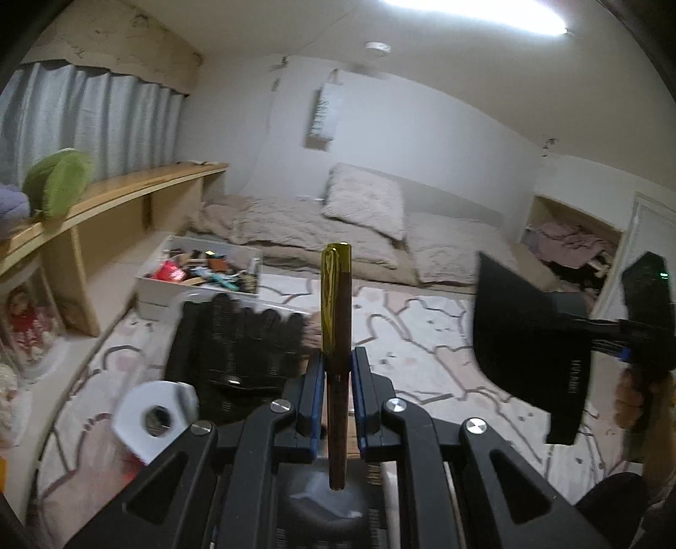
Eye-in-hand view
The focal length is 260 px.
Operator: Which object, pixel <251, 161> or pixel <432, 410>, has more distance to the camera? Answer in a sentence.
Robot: Comparing pixel <251, 161> with pixel <432, 410>, the object at greater depth is pixel <251, 161>.
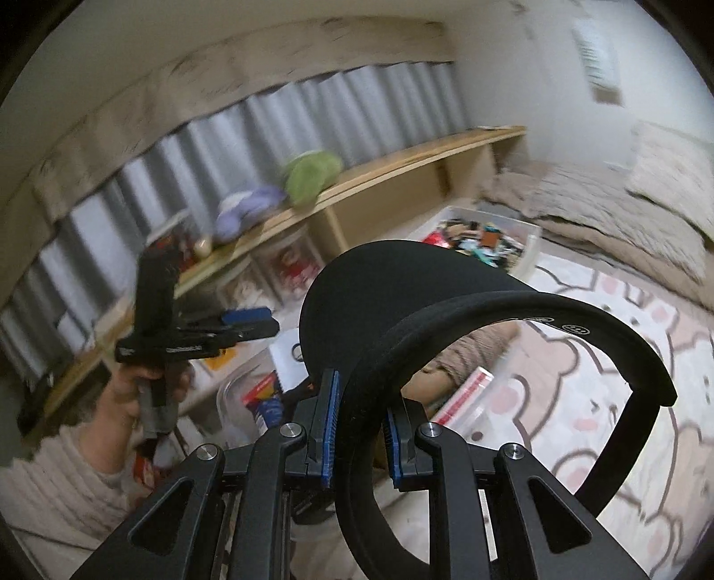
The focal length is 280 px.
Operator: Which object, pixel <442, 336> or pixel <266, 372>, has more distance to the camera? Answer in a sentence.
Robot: Comparing pixel <442, 336> with pixel <266, 372>, the object at greater depth is pixel <266, 372>.
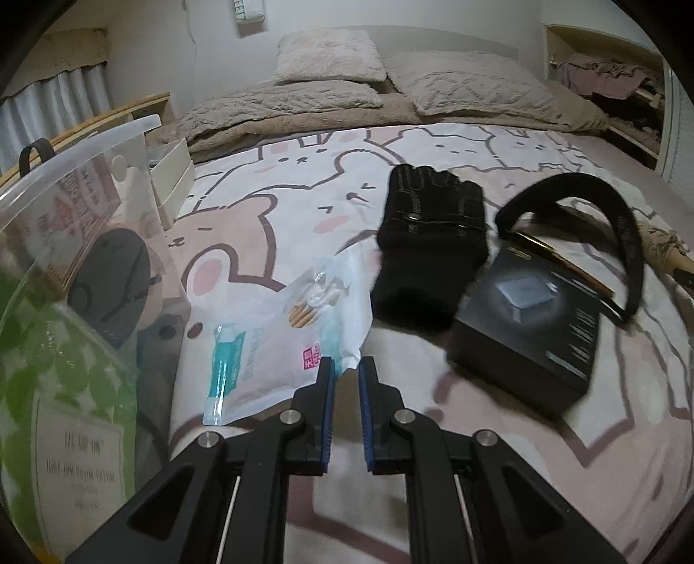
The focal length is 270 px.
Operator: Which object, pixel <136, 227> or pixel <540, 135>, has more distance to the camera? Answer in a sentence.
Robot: Comparing pixel <136, 227> with pixel <540, 135>, the object at greater depth is pixel <540, 135>.
